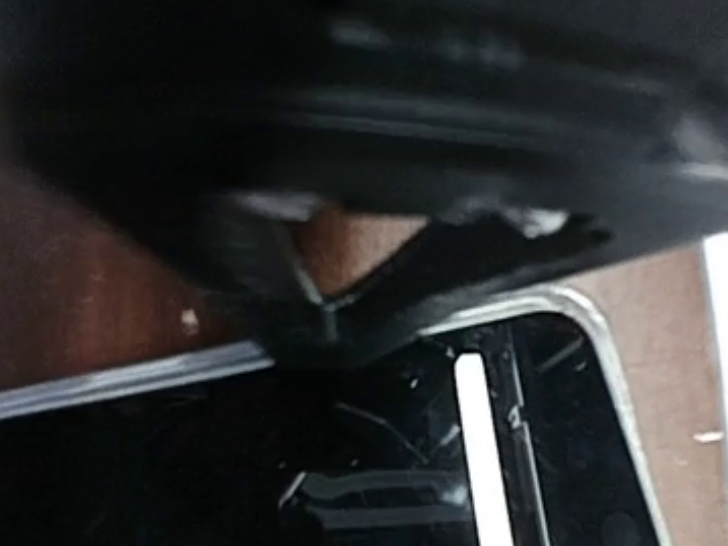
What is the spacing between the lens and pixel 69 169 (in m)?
0.041

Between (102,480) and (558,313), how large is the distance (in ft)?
0.309

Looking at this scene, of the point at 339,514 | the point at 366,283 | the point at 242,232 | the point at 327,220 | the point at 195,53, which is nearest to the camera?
the point at 195,53

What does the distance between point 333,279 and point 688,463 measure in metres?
0.091

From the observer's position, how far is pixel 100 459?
0.377 feet

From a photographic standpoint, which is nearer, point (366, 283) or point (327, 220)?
point (366, 283)

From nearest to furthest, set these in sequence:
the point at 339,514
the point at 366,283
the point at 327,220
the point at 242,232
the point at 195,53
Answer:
1. the point at 195,53
2. the point at 242,232
3. the point at 366,283
4. the point at 339,514
5. the point at 327,220

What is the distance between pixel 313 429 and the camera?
12.2 centimetres

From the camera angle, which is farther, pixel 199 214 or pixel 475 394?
pixel 475 394

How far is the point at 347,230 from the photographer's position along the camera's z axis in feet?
0.484

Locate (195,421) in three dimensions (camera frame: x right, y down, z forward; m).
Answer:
(-0.031, 0.026, 0.120)

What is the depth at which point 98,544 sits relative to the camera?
11.0cm

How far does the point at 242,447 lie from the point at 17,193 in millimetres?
79

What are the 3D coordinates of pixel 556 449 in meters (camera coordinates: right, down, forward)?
(0.037, 0.034, 0.126)

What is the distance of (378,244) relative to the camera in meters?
0.147

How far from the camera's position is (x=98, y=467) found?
114 millimetres

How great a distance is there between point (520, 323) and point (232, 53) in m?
0.107

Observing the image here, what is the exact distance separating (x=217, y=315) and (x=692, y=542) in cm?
11.8

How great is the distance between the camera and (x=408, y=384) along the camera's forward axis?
4.99 inches

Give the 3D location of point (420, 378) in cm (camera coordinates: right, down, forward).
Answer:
(1.1, 2.0, 12.7)

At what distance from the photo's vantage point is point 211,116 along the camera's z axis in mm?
38

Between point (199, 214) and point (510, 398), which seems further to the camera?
point (510, 398)
